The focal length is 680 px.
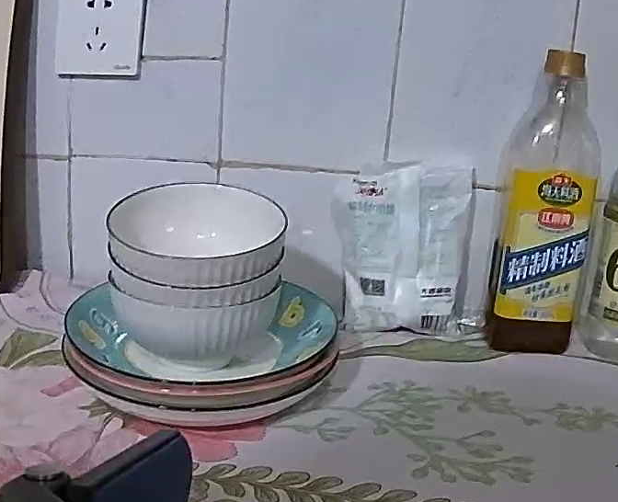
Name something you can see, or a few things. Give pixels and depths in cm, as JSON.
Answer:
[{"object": "white bag", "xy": [411, 251], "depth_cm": 58.5}]

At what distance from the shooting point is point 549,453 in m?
0.425

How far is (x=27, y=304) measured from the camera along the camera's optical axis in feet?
1.986

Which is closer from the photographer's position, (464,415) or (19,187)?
(464,415)

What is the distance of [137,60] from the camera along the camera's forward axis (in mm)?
601

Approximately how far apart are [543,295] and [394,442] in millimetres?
211

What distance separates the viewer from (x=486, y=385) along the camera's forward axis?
516 millimetres

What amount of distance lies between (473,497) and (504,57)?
37.8 centimetres

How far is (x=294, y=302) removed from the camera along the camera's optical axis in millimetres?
556

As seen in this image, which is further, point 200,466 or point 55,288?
point 55,288

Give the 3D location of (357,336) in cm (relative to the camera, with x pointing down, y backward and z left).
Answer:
(7.3, -58.7, -4.1)

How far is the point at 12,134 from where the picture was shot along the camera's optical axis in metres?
0.612

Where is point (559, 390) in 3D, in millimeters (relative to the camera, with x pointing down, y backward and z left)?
(111, -512, -198)

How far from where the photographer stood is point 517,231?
54.9 cm

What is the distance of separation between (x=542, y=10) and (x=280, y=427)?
0.412 meters

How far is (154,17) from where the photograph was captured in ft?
1.945

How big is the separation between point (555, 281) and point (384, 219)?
0.156 meters

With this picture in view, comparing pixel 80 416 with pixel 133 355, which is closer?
pixel 80 416
